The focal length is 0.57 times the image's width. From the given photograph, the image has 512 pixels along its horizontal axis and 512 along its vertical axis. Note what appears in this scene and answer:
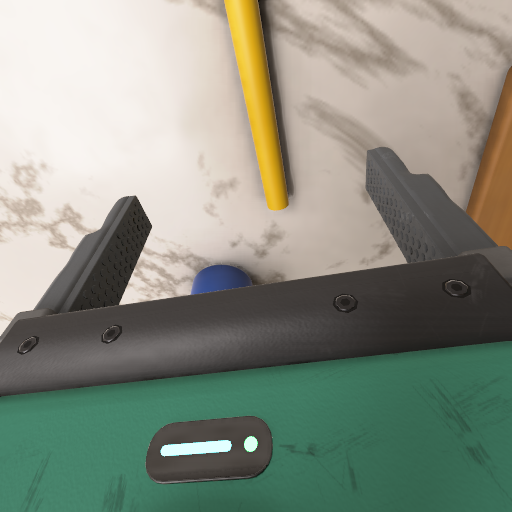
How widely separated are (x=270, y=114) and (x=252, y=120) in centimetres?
1.1

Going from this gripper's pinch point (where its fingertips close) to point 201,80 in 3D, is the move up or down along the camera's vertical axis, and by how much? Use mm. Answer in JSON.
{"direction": "up", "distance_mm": 70}

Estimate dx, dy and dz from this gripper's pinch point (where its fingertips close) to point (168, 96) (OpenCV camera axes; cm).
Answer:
(-4.9, -6.3, 3.1)

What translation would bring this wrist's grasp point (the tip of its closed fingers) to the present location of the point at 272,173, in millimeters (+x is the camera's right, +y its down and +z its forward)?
(14, -22, 47)

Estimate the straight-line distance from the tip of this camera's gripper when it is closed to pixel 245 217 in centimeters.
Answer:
8.8

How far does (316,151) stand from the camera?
0.20 meters

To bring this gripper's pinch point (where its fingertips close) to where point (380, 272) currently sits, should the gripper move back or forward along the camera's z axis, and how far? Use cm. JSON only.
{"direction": "back", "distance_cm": 8.5}

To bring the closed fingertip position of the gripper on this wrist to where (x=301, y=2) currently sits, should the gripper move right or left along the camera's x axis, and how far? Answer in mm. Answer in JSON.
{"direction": "right", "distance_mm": 26}

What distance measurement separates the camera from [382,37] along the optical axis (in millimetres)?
163

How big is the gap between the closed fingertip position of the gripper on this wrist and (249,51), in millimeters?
72

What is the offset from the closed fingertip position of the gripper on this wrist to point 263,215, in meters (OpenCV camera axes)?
(0.009, 0.000, 0.087)

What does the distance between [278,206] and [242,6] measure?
11.1 cm

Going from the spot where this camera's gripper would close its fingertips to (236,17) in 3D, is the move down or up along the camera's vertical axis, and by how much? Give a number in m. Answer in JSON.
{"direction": "up", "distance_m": 0.082}

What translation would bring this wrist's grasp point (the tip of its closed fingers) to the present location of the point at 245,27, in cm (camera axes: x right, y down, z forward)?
(-0.2, -7.9, -0.3)

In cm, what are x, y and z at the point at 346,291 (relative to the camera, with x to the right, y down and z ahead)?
(1.9, 0.7, 6.2)

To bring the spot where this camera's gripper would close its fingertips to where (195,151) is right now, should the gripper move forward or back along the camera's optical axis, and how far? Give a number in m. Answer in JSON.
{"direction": "forward", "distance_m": 0.053}

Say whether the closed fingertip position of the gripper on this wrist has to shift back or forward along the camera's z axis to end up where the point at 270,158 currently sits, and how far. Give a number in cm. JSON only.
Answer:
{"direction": "forward", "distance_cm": 4.1}

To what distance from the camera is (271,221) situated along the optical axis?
0.24 metres

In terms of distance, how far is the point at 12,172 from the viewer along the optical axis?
21.1 cm

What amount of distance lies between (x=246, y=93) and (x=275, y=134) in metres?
0.03
